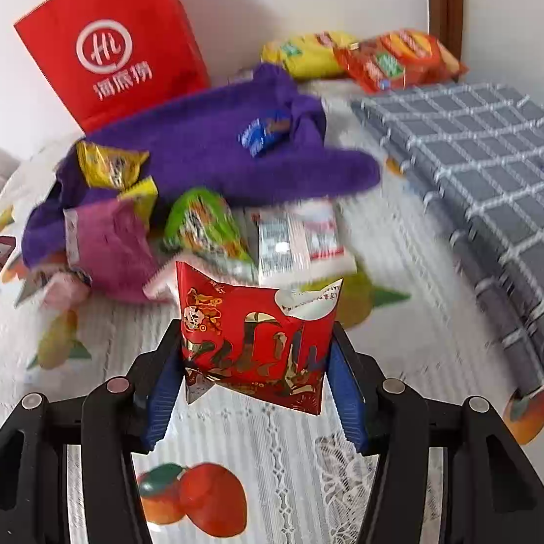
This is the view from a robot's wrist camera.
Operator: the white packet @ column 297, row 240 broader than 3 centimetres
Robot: yes
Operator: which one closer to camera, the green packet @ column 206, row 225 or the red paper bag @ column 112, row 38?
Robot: the green packet
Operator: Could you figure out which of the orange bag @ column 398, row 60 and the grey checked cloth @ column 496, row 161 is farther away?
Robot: the orange bag
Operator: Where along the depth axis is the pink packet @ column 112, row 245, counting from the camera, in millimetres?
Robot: 211 millimetres
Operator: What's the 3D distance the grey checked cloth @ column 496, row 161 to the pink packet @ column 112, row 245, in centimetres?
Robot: 33.7 centimetres
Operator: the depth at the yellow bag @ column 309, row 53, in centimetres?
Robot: 37.8 centimetres
